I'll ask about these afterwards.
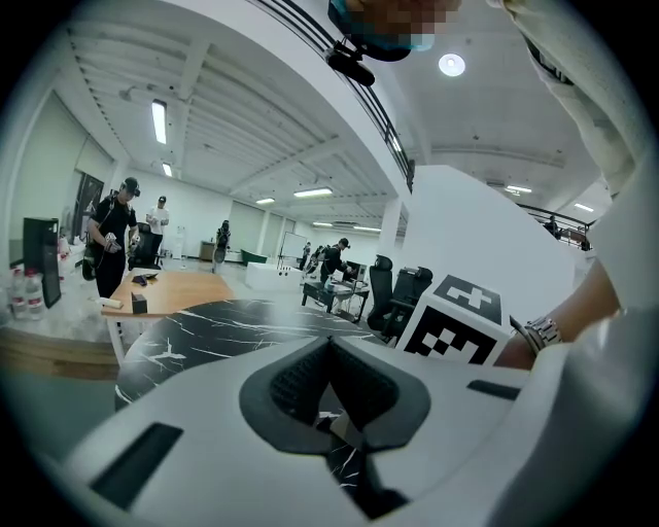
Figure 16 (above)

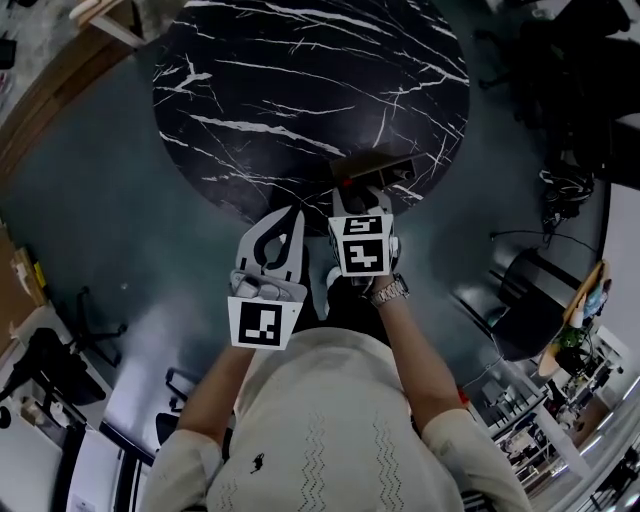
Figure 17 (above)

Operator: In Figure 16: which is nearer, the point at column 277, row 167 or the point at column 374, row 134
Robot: The point at column 374, row 134, by the look of it.
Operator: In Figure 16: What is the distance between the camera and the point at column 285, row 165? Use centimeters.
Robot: It's roughly 262 cm from the lens.
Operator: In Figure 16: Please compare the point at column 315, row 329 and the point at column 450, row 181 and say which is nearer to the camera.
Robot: That would be the point at column 315, row 329.
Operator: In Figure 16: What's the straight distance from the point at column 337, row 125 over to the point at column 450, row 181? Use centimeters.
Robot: Around 354 cm, point to point.
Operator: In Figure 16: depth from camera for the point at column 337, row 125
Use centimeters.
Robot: The depth is 135 cm.
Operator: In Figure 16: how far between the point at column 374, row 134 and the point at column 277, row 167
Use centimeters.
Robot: The distance is about 196 cm.
